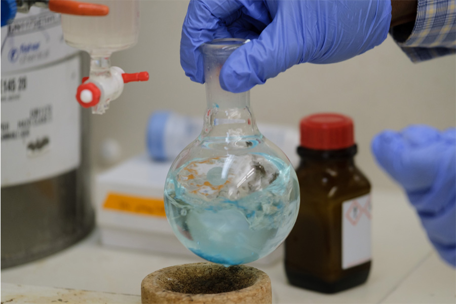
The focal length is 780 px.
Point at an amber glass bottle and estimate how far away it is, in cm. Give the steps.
Position in the image: (330, 210)
Edges: (330, 113), (330, 292)
Apparent span = 292 - 113 = 179 px
True span ≈ 14.4 cm
Depth = focal length * true span / apparent span = 780 * 14.4 / 179 = 62.7 cm
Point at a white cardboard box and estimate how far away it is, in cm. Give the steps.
Position in the image: (141, 209)
Edges: (97, 181), (270, 263)
Apparent span = sqrt((270 - 97)^2 + (263 - 181)^2) = 191 px
True span ≈ 17.9 cm
Depth = focal length * true span / apparent span = 780 * 17.9 / 191 = 73.1 cm
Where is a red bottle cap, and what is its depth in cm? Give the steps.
Position in the image: (327, 131)
Edges: (301, 131), (352, 131)
Apparent span = 352 - 301 = 51 px
True span ≈ 4.1 cm
Depth = focal length * true span / apparent span = 780 * 4.1 / 51 = 62.7 cm
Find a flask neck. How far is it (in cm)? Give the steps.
Position in the image: (221, 100)
Edges: (214, 40), (232, 137)
Apparent span = sqrt((232 - 214)^2 + (137 - 40)^2) = 99 px
True span ≈ 6.0 cm
Depth = focal length * true span / apparent span = 780 * 6.0 / 99 = 47.3 cm
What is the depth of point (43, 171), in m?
0.682
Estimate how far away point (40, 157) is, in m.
0.676
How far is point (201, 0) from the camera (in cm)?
50.4
